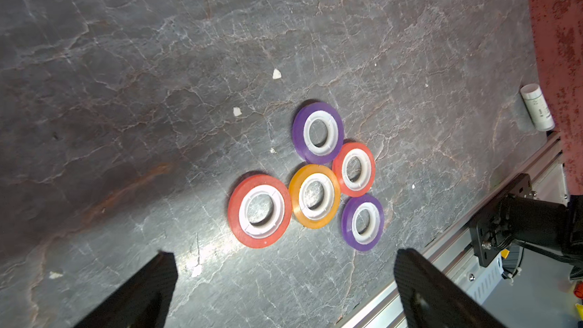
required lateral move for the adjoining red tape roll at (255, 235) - left
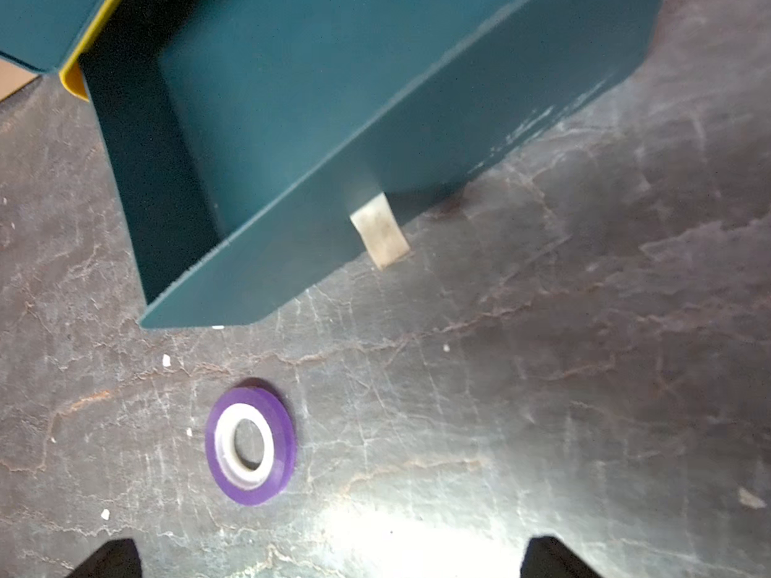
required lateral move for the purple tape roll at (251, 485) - left
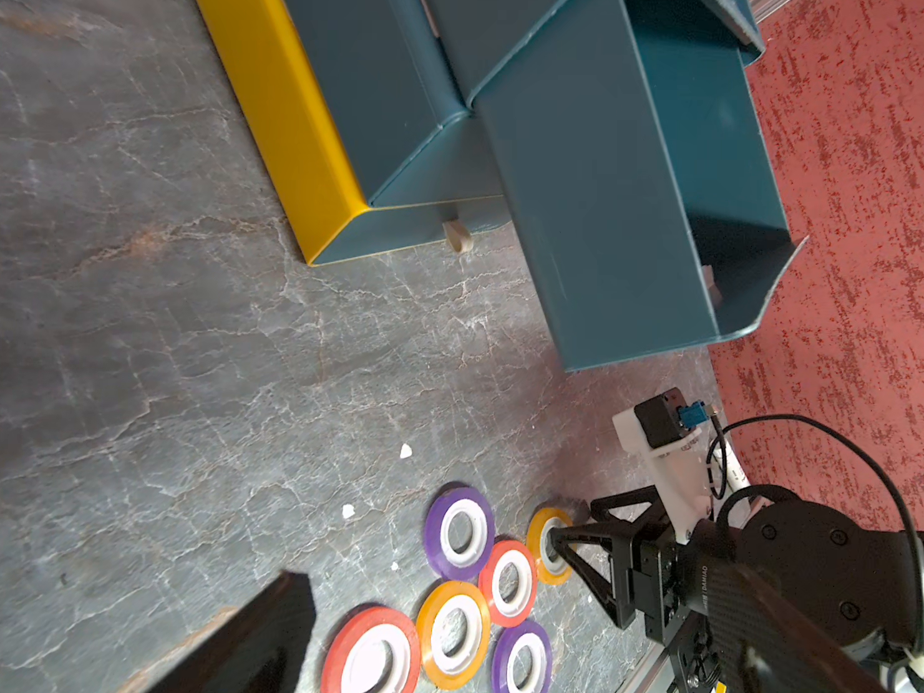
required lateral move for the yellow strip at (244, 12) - left
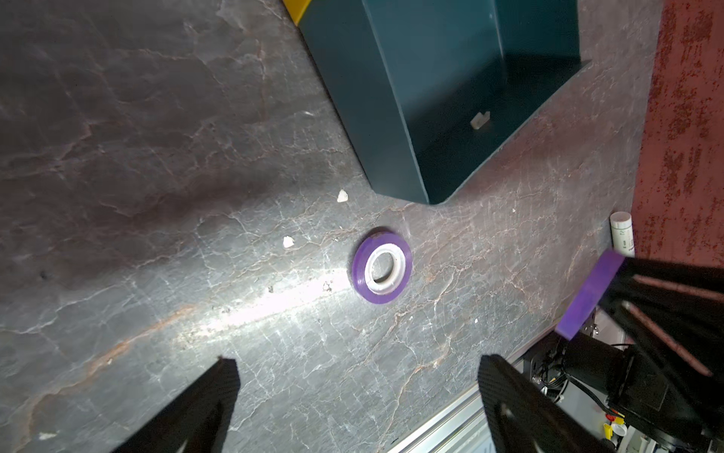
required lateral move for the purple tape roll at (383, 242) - right
